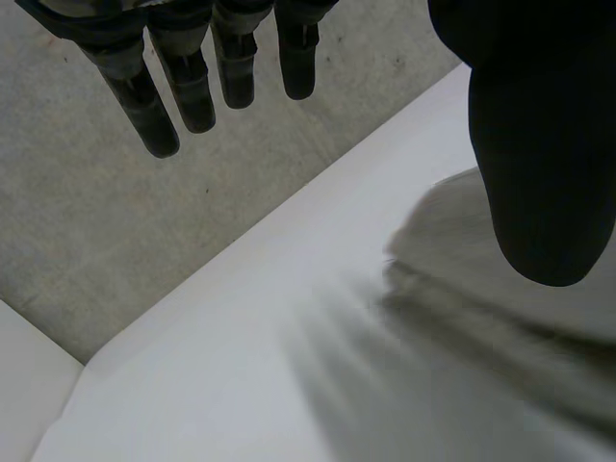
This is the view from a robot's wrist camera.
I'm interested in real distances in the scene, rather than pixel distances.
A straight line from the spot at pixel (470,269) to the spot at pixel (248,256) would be 36.7 centimetres long.
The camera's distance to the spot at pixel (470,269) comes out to 25.7 centimetres.
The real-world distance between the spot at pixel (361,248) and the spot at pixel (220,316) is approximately 19.2 centimetres.
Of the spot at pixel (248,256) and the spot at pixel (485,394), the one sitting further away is the spot at pixel (248,256).
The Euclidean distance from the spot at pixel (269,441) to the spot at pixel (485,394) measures 13.3 centimetres.
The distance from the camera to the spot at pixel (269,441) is 23.6 centimetres.
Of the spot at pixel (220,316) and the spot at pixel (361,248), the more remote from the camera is the spot at pixel (220,316).
